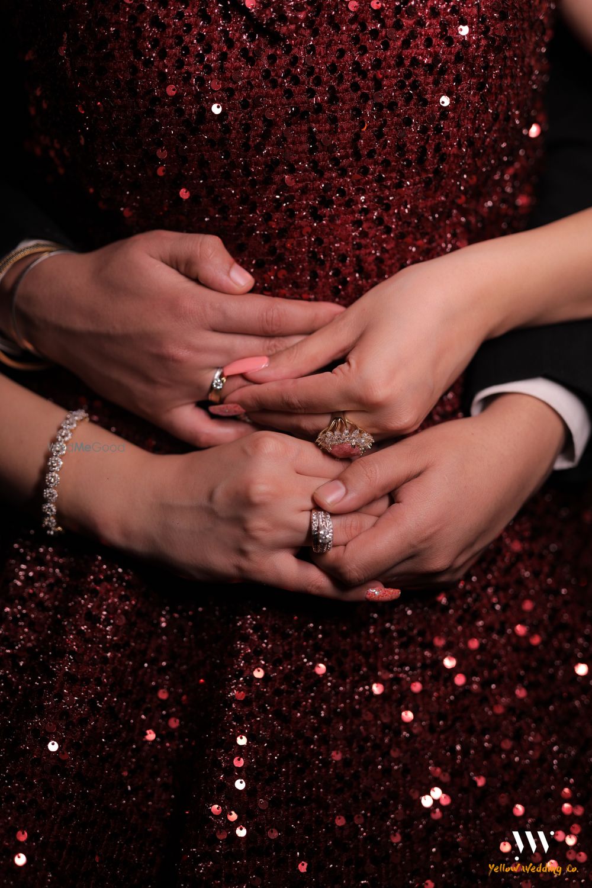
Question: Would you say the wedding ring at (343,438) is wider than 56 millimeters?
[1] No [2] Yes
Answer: [1] No

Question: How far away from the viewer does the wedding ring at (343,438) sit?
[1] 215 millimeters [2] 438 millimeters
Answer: [2] 438 millimeters

